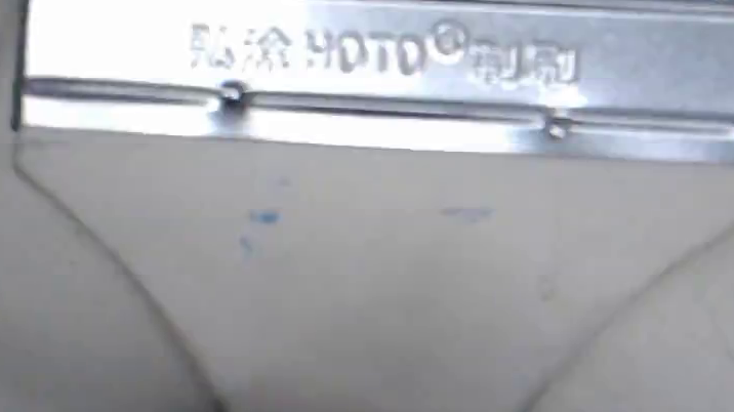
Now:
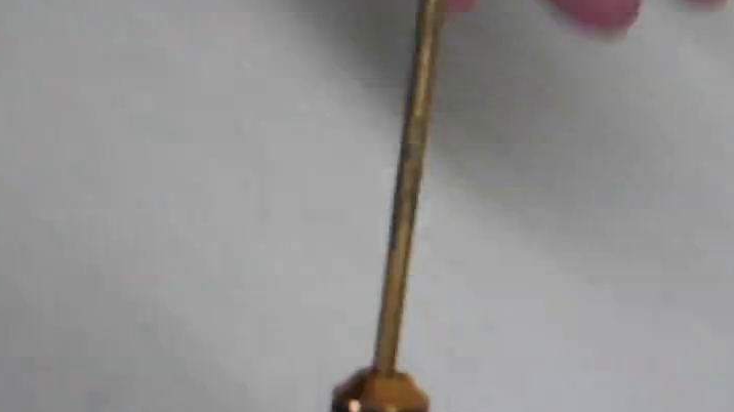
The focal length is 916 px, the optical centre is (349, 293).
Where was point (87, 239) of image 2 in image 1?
out of view
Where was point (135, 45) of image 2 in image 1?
out of view
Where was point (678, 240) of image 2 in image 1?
out of view
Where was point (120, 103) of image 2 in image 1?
out of view
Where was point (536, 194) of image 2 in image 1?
out of view
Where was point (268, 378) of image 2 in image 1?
out of view
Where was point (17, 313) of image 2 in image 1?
out of view
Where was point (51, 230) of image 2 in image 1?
out of view
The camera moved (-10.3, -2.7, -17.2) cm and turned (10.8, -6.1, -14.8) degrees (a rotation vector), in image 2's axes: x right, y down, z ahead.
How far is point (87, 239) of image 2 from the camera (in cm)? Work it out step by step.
Match in image 1: out of view, so can't triangulate
Depth ~ 31.8 cm
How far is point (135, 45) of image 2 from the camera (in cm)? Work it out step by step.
Match in image 1: out of view, so can't triangulate
Depth ~ 33.1 cm
